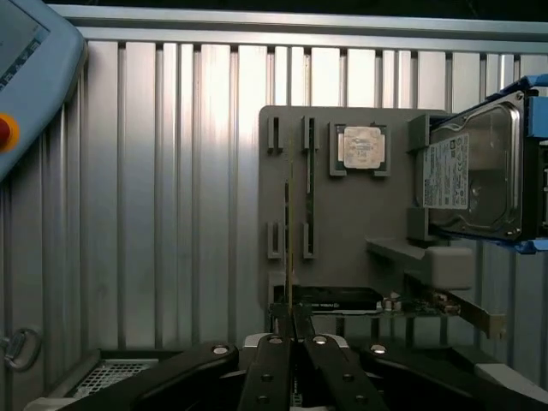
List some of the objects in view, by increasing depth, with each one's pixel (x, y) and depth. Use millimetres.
- silver CPU chip: [470, 181]; 266 mm
- metal ring handle: [15, 368]; 351 mm

